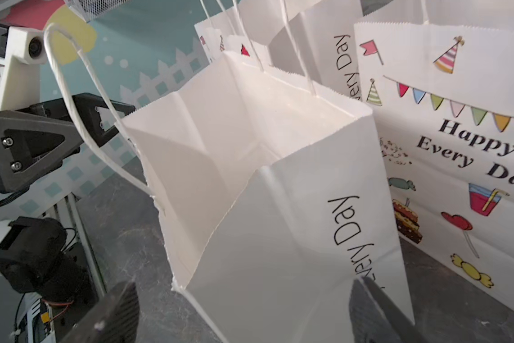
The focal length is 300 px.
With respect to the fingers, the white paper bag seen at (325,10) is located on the right.
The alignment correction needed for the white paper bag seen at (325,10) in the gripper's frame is 0.093 meters to the right and 0.051 meters up.
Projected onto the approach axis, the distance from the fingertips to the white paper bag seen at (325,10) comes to 0.310 meters.
